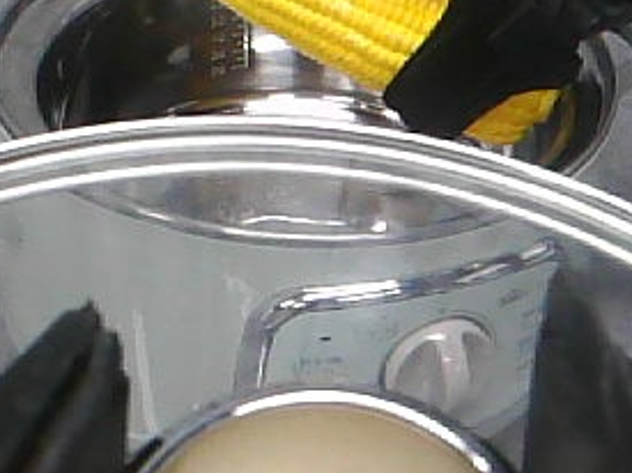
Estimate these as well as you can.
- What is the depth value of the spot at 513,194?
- ~19.0 centimetres
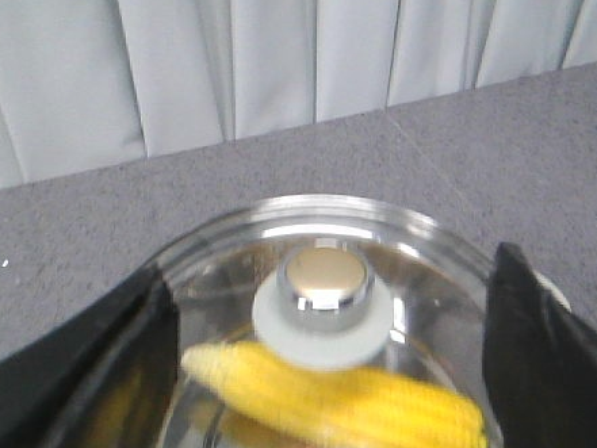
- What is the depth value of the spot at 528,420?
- ~9.7 centimetres
